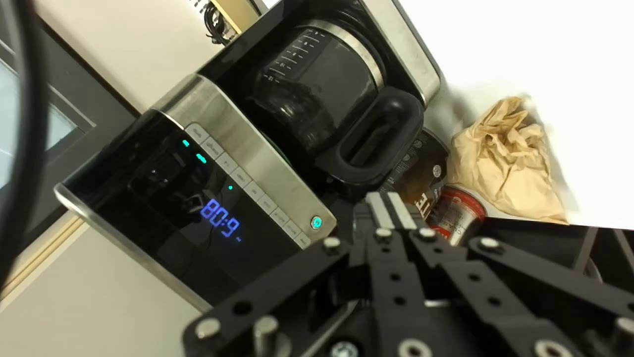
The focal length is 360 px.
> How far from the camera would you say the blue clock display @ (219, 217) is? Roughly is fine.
30 centimeters.
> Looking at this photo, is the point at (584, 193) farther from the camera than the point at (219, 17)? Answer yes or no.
No.
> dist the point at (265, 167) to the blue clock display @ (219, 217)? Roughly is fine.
6 centimeters.
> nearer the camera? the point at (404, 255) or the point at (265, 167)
The point at (404, 255).
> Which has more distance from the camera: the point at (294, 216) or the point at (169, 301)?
The point at (169, 301).
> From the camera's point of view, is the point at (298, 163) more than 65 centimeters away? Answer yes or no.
No.
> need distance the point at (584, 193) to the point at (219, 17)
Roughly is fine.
60 centimeters.
